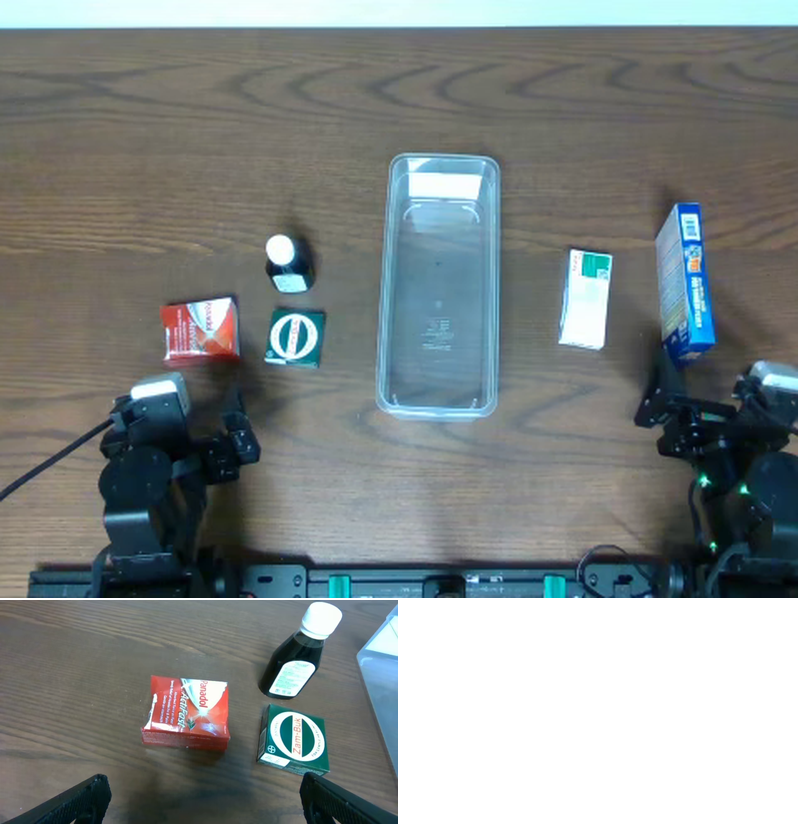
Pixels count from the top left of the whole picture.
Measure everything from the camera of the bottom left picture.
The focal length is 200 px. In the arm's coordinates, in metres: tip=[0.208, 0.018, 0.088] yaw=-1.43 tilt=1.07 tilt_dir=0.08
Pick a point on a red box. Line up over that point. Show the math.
Red box: at (186, 713)
Where the gripper would land: (186, 815)
Offset right in the picture ≈ -0.006 m
Offset up in the picture ≈ 0.085 m
Picture right, in the arm's axes = (cos(yaw), sin(yaw)) = (cos(-1.43), sin(-1.43)) = (0.140, -0.990)
Picture up, in the arm's axes = (-sin(yaw), cos(yaw)) = (0.990, 0.140)
Move = offset right × picture right + offset up × picture up = -0.006 × (0.140, -0.990) + 0.085 × (0.990, 0.140) = (0.083, 0.018) m
Target = tip + move = (0.208, 0.018) + (0.083, 0.018) = (0.291, 0.036) m
Length of the move = √(0.083² + 0.018²) = 0.085 m
Lined up before the move (within 0.02 m)? 0.085 ≥ 0.02, so no
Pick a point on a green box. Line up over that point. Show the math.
Green box: at (293, 739)
Where the gripper would land: (186, 815)
Offset right in the picture ≈ 0.101 m
Offset up in the picture ≈ 0.066 m
Picture right, in the arm's axes = (cos(yaw), sin(yaw)) = (cos(-1.43), sin(-1.43)) = (0.140, -0.990)
Picture up, in the arm's axes = (-sin(yaw), cos(yaw)) = (0.990, 0.140)
Move = offset right × picture right + offset up × picture up = 0.101 × (0.140, -0.990) + 0.066 × (0.990, 0.140) = (0.079, -0.091) m
Target = tip + move = (0.208, 0.018) + (0.079, -0.091) = (0.287, -0.073) m
Length of the move = √(0.079² + (-0.091)²) = 0.121 m
Lined up before the move (within 0.02 m)? 0.121 ≥ 0.02, so no
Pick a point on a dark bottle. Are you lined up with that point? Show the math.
Dark bottle: at (297, 656)
Where the gripper would land: (186, 815)
Offset right in the picture ≈ 0.103 m
Offset up in the picture ≈ 0.139 m
Picture right, in the arm's axes = (cos(yaw), sin(yaw)) = (cos(-1.43), sin(-1.43)) = (0.140, -0.990)
Picture up, in the arm's axes = (-sin(yaw), cos(yaw)) = (0.990, 0.140)
Move = offset right × picture right + offset up × picture up = 0.103 × (0.140, -0.990) + 0.139 × (0.990, 0.140) = (0.152, -0.083) m
Target = tip + move = (0.208, 0.018) + (0.152, -0.083) = (0.360, -0.065) m
Length of the move = √(0.152² + (-0.083)²) = 0.173 m
Lined up (within 0.02 m)? 0.173 ≥ 0.02, so no
